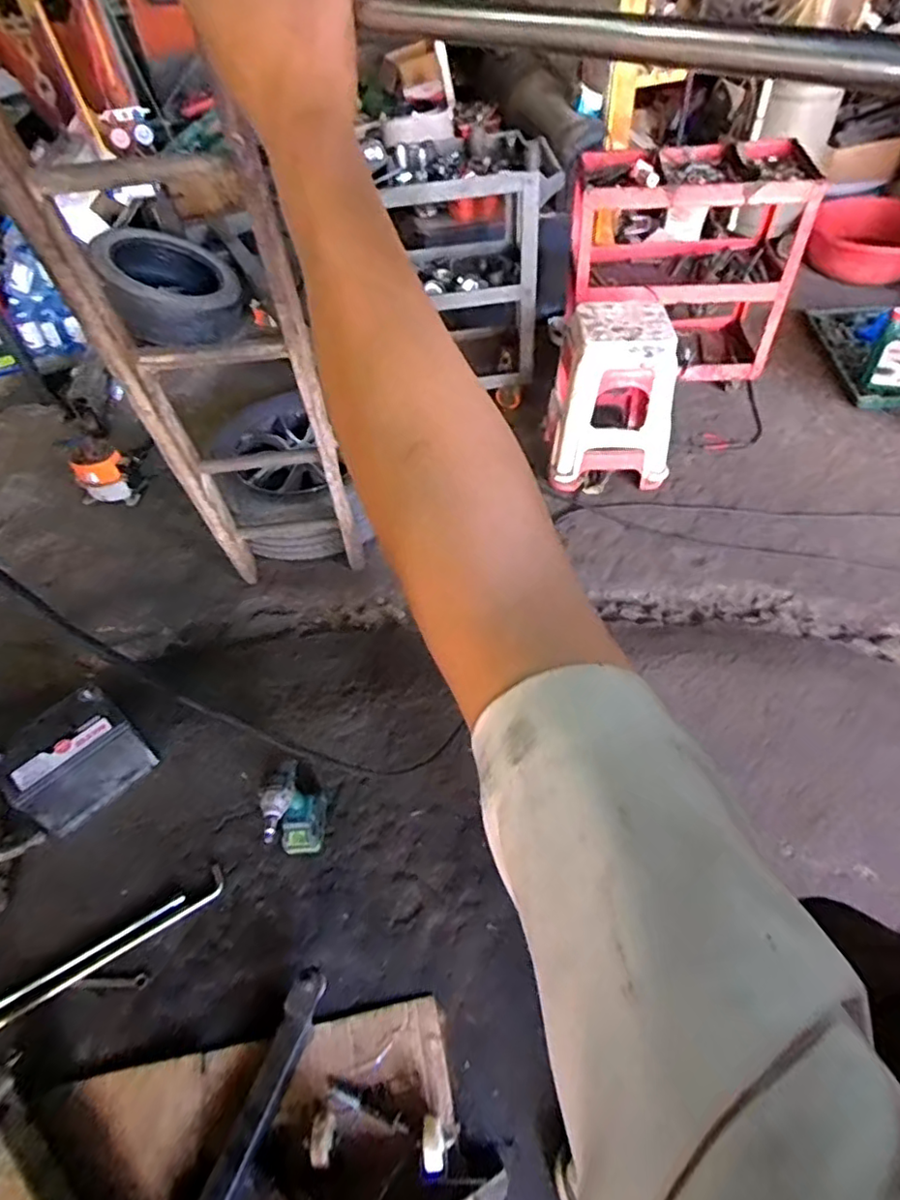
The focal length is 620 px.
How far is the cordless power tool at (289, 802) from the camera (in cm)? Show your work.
Edge pixels: (293, 760), (293, 856)
Real span across the line of sight ≈ 21.2 cm
Span in the image = 856 - 760 = 96 px
Distance from the camera = focal length × real span / span in the image = 620 × 21.2 / 96 = 136.9 cm
